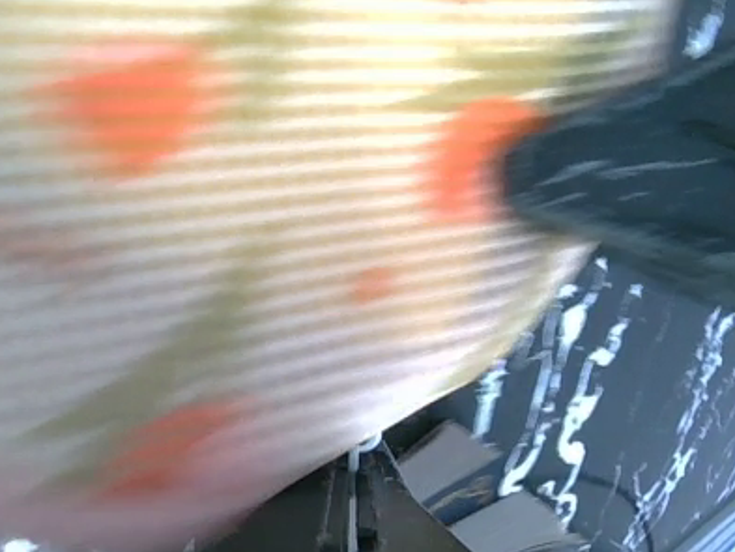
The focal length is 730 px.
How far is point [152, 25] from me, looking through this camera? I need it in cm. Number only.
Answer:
9.8
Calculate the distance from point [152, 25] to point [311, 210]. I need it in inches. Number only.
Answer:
1.3
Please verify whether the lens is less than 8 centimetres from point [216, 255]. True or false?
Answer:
False
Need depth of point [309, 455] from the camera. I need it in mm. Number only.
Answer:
120
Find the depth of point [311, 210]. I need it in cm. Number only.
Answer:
11.2
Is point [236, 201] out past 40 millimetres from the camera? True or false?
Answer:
True
